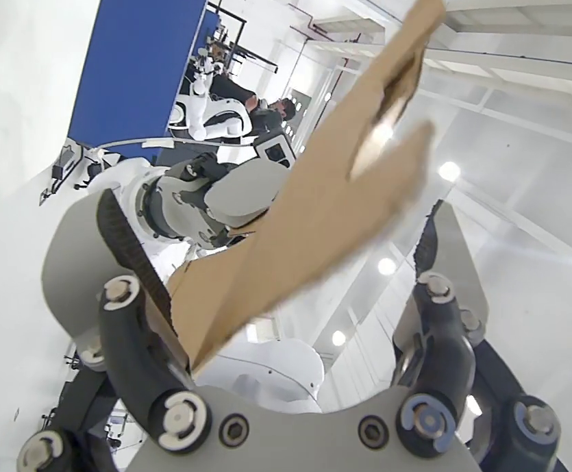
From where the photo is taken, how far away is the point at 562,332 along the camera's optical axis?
3427mm

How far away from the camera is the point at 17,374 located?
357.3 cm

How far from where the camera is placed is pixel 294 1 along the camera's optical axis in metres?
7.20

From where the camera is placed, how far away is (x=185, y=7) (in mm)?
827

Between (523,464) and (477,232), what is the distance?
535.3 cm

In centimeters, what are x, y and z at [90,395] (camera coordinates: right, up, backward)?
(-4.8, -3.9, -8.4)

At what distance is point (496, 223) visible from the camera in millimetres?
4400

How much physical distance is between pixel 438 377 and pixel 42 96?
1.828 ft

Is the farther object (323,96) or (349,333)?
(323,96)

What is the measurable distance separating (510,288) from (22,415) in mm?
6230

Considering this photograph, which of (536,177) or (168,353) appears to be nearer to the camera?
(168,353)

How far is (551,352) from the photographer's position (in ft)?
11.46

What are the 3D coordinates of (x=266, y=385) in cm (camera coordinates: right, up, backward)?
(-3.0, -23.7, -54.6)

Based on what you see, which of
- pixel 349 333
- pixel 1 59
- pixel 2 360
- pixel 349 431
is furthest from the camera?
pixel 349 333

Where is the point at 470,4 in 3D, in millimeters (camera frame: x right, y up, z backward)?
(2909, 3645, -4574)

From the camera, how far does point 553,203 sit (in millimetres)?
3748

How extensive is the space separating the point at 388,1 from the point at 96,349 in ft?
24.84

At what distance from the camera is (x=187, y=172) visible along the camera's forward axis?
245 millimetres

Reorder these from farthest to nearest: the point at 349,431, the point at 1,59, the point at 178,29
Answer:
the point at 178,29, the point at 1,59, the point at 349,431

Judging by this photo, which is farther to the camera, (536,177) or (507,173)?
(507,173)

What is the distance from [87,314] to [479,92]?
20.686 feet

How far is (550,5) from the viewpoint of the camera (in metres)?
3.42

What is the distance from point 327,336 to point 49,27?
7129mm
